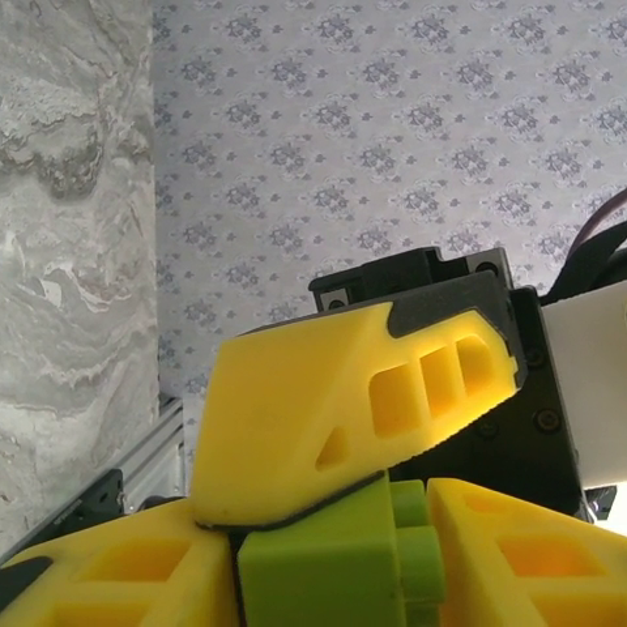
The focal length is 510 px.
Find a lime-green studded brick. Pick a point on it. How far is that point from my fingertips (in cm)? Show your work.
Where the fingertips would meet: at (340, 507), depth ~ 9.3 cm
Lime-green studded brick: at (357, 564), depth ~ 6.1 cm
Ahead = object depth - fingertip depth = 6.1 - 9.3 = -3.2 cm
Right of the fingertips ~ 0.2 cm
Down from the fingertips ~ -0.5 cm
Straight-line distance = sqrt(ahead**2 + right**2 + down**2) = sqrt((-3.2)**2 + 0.2**2 + (-0.5)**2) = 3.2 cm
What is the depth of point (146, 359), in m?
0.667
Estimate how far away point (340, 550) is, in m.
0.062
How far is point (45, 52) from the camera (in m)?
0.430
